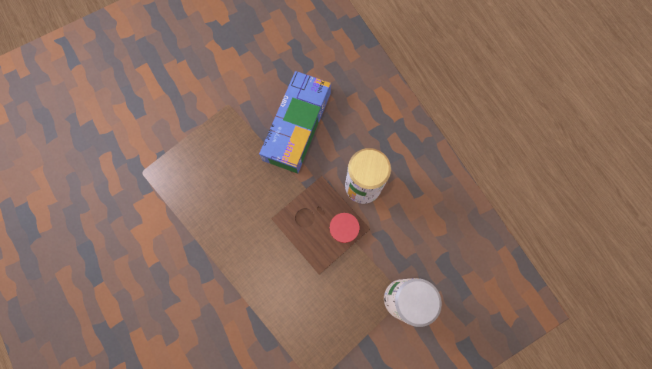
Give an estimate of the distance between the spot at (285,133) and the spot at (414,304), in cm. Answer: 35.7
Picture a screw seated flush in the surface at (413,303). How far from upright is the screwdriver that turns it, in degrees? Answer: 0
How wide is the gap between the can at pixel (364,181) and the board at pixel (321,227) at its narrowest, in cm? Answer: 1.2
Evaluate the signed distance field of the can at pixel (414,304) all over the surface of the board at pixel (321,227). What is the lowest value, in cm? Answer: 9.2
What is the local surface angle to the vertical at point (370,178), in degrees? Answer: 90
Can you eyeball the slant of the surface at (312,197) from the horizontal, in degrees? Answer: 0
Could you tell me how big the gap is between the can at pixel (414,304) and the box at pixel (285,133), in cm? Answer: 25.5
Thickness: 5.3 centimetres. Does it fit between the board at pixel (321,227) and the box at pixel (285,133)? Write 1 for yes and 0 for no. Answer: 0
